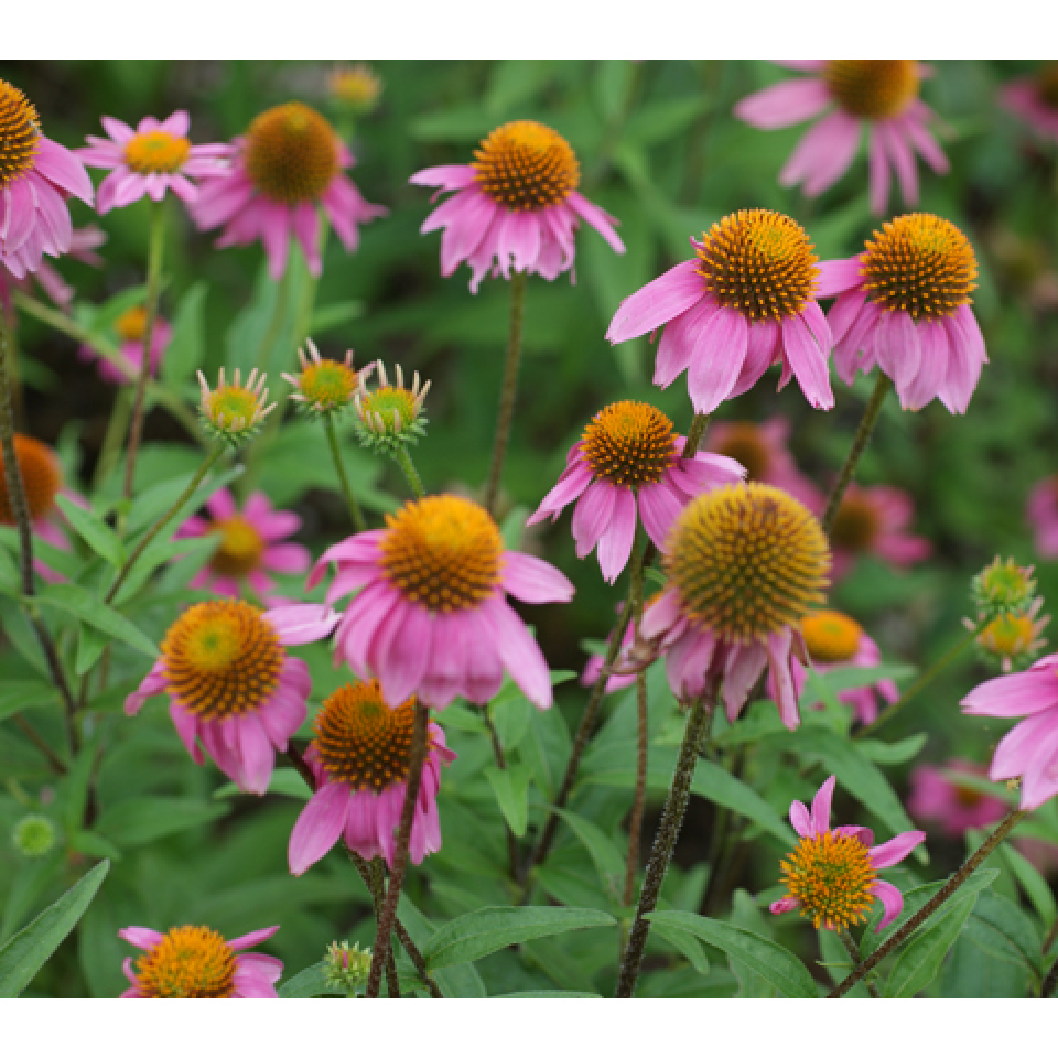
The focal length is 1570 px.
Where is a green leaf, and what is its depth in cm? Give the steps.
Location: (503, 931)
Edge pixels: (424, 948), (611, 915)
Span in pixels = sqrt((611 - 424)^2 + (948 - 915)^2) = 190 px
Real span ≈ 4.6 cm
Depth = focal length * real span / span in pixels = 1570 * 4.6 / 190 = 38.0 cm
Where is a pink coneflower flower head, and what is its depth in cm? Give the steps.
Location: (439, 605)
Edge pixels: (325, 552), (547, 666)
Span in pixels = sqrt((547 - 325)^2 + (666 - 552)^2) = 250 px
Real span ≈ 5.1 cm
Depth = focal length * real span / span in pixels = 1570 * 5.1 / 250 = 32.0 cm
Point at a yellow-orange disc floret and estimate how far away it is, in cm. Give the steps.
Location: (748, 560)
Edge pixels: (668, 536), (823, 585)
Span in pixels = sqrt((823 - 668)^2 + (585 - 536)^2) = 163 px
Real span ≈ 3.3 cm
Depth = focal length * real span / span in pixels = 1570 * 3.3 / 163 = 31.8 cm
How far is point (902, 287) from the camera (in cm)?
40.2
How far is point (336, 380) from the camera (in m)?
0.410
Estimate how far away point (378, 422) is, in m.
0.385
